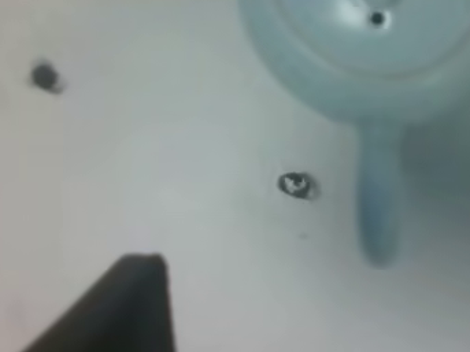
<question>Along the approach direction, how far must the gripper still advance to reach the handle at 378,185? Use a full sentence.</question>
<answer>In the pointing direction, the distance still to close between the jaws and the handle at 378,185 is 11.9 cm.</answer>
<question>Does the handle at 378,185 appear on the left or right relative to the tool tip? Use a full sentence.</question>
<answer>With the gripper as reference, the handle at 378,185 sits to the right.</answer>
